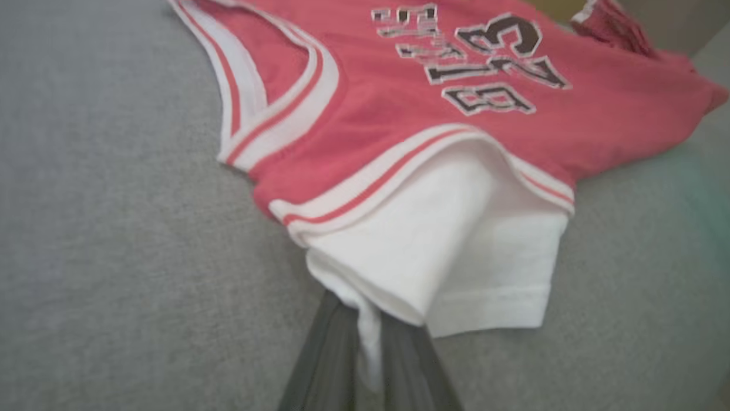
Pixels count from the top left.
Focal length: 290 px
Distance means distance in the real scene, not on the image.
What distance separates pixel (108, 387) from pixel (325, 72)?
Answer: About 15.7 centimeters.
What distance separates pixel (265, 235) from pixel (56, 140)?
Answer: About 9.3 centimeters.
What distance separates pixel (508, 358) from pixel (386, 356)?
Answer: About 7.5 centimeters.
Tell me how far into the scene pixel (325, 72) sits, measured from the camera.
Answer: About 15.9 centimeters.
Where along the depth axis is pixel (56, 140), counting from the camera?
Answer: About 10.9 centimeters.
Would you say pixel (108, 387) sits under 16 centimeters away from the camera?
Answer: Yes.
